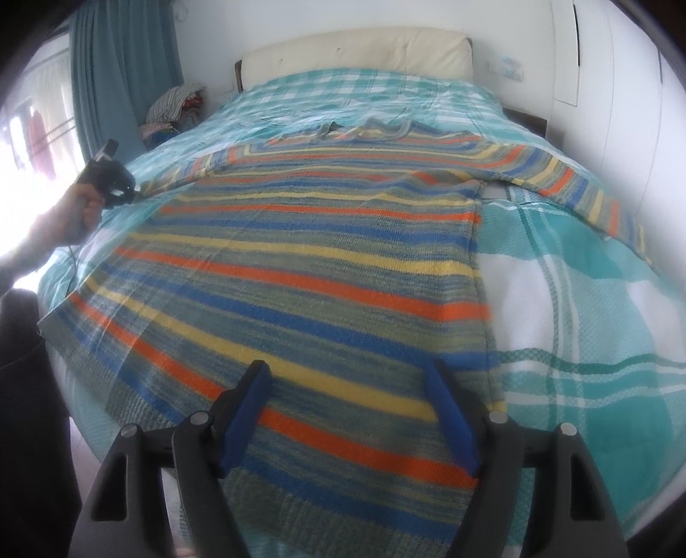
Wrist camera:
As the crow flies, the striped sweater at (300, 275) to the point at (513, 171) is 0.29 m.
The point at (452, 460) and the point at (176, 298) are 0.19 m apart.
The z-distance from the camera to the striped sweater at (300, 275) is 0.15 m.
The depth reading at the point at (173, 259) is 0.19 m.
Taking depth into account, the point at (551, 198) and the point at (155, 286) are 0.37 m apart.
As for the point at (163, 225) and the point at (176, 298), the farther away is the point at (163, 225).
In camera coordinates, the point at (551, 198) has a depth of 0.20 m.
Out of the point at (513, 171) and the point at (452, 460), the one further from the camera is the point at (513, 171).
